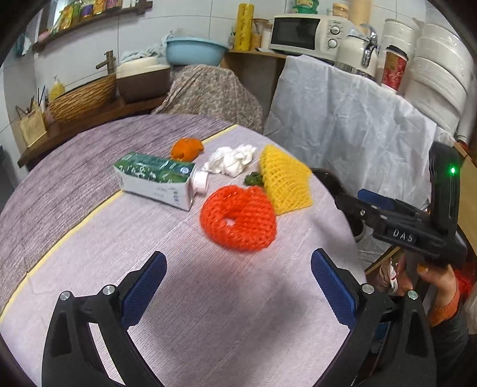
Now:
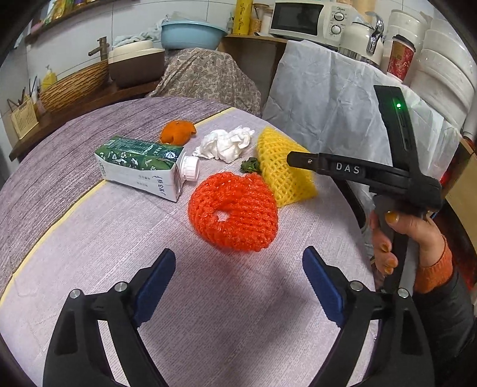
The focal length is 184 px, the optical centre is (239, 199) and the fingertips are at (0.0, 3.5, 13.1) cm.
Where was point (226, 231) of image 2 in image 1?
[233, 233]
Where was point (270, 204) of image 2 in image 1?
[269, 211]
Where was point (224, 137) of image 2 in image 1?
[230, 154]
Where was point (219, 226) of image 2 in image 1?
[227, 229]
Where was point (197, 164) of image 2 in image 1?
[207, 178]
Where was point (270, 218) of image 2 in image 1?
[269, 223]
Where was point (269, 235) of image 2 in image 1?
[269, 237]
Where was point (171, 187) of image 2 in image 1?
[185, 198]
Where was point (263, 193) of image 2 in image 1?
[263, 202]
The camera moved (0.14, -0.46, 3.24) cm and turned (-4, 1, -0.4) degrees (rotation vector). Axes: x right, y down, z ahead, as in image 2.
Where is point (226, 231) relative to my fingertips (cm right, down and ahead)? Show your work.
Same point in image 1: (233, 233)
Lens distortion: small
With the camera's turn undone = (233, 233) rotated by (4, -1, 0.4) degrees = (230, 220)
Shift in y = 220 − 231 = -11 px
Pixels from centre = 220 − 199 = 21 px
Depth = (focal length × move down − pixels from centre × move ahead) / shift = (184 × (-0.46) − 21 × 3.24) / (-11) = (-84.64 − 68.04) / (-11) = -152.68 / (-11) = 13.9 cm
Right of the camera = (x − centre x) × depth / focal length = (226 − 239) × 13.9 / 184 = -1.0 cm
Down from the camera = (y − centre y) × depth / focal length = (231 − 199) × 13.9 / 184 = 2.4 cm
Offset = (right, down, depth) − fingertips = (-1.0, 2.4, 13.9) − (0.0, 3.5, 13.1) = (-1.0, -1.1, 0.8) cm
Between the fingers? maybe
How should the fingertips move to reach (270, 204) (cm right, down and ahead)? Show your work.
Same point in image 1: (269, 211)
Lens distortion: small
With the camera's turn undone = (269, 211) rotated by (4, -1, 0.4) degrees = (266, 198)
Shift in y = 198 − 204 = -6 px, too small to triangulate
Depth by eye ≈ 16.1 cm
Right of the camera = (x − centre x) × depth / focal length = (270 − 239) × 16.1 / 184 = 2.7 cm
Down from the camera = (y − centre y) × depth / focal length = (204 − 199) × 16.1 / 184 = 0.4 cm
Offset = (right, down, depth) − fingertips = (2.7, 0.4, 16.1) − (0.0, 3.5, 13.1) = (2.7, -3.1, 3.0) cm
Between the fingers? no
